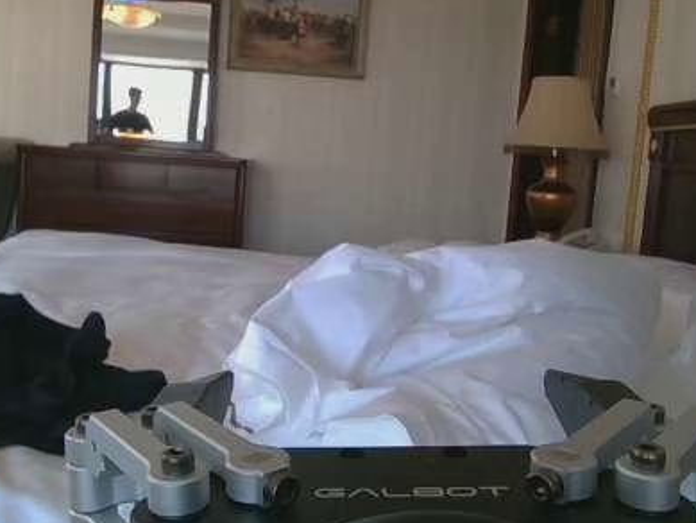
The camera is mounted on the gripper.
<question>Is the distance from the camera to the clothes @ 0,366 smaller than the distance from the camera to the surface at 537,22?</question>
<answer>Yes</answer>
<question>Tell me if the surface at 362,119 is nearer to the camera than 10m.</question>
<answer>Yes</answer>
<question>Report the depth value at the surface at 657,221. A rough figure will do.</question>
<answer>2.4m</answer>
